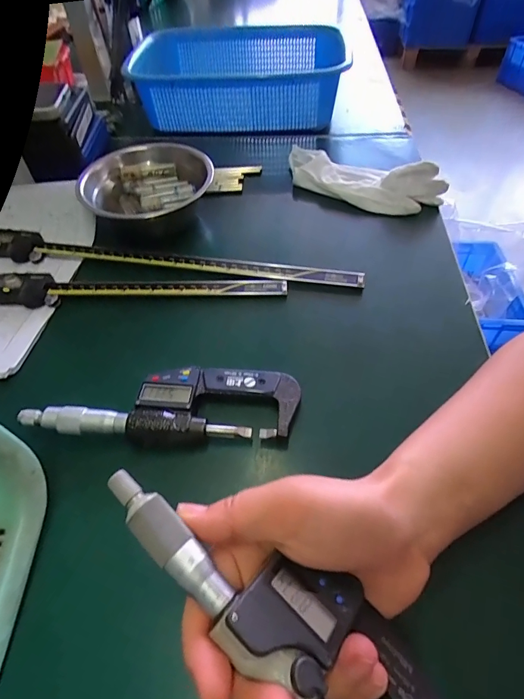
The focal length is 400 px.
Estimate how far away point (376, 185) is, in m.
0.428
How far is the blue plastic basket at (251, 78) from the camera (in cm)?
54.2
